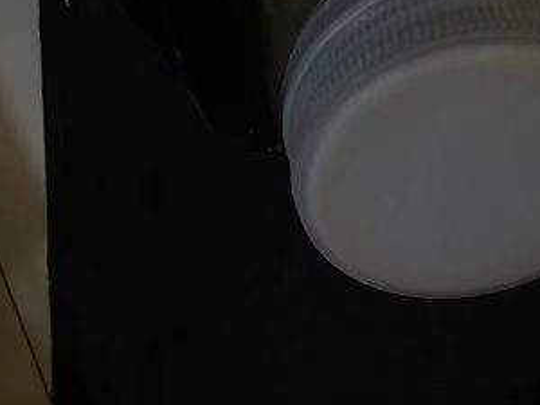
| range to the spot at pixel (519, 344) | 62.1 cm |
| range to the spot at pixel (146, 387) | 77.4 cm |
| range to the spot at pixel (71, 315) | 81.3 cm |
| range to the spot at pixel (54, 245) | 82.5 cm |
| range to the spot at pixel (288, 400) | 70.7 cm |
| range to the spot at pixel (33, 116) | 84.1 cm |
